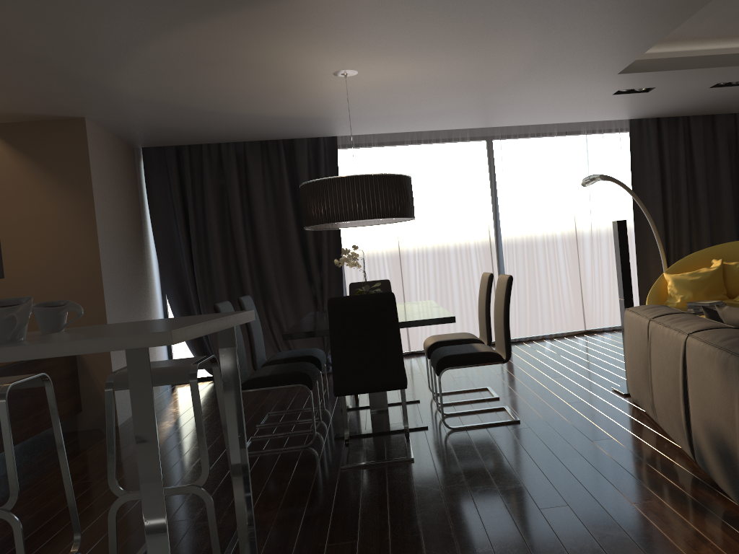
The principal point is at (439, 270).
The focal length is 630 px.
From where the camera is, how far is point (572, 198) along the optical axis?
775 centimetres

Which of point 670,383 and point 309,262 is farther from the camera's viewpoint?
point 309,262

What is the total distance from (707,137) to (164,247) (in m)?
6.45

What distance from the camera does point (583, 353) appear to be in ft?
21.2

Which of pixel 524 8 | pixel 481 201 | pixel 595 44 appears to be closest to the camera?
pixel 524 8

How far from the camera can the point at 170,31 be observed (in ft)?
11.4

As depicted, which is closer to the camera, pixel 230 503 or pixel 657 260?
pixel 230 503

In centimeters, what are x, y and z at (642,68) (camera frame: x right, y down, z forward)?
(170, -169, 531)

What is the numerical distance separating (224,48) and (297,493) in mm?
2610

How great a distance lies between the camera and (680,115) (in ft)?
24.4

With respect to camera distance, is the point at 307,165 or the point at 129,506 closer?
the point at 129,506

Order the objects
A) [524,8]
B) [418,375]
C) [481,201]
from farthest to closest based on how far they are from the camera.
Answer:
[481,201] → [418,375] → [524,8]

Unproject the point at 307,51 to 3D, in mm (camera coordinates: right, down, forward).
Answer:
(-831, -1388, 4019)

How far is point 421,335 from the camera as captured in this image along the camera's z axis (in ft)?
24.4

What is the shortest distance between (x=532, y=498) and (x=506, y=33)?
9.15 feet

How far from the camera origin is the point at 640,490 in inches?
113

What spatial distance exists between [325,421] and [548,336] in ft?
12.3

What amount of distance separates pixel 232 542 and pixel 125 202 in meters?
4.24

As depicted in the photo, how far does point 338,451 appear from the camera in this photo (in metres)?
3.89

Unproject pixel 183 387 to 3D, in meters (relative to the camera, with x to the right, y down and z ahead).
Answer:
(-2.71, 1.23, 6.72)

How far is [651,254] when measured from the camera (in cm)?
759

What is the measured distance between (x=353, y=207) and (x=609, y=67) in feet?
7.96

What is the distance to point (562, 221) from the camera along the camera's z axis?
7.77 meters
